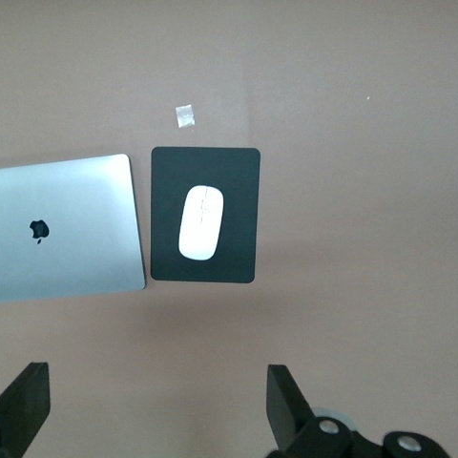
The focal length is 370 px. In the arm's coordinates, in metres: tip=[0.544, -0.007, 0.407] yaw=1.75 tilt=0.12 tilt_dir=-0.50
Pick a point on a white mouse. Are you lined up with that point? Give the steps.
White mouse: pixel (202, 221)
Where the gripper would land: (195, 226)
Error right in the image ≈ 0.012 m
Error up in the image ≈ 0.006 m
Image right, in the arm's axes = (cos(yaw), sin(yaw)) = (cos(1.75), sin(1.75)) = (-0.178, 0.984)
Image up, in the arm's axes = (-sin(yaw), cos(yaw)) = (-0.984, -0.178)
Move = error right * image right + error up * image up = 0.012 * (-0.178, 0.984) + 0.006 * (-0.984, -0.178) = (-0.008, 0.011) m
New position = tip + move = (0.544, -0.007) + (-0.008, 0.011) = (0.536, 0.004) m
Distance to move = sqrt((-0.008)^2 + 0.011^2) = 0.014 m
Lined up (within 0.02 m)? 0.014 < 0.02, so yes
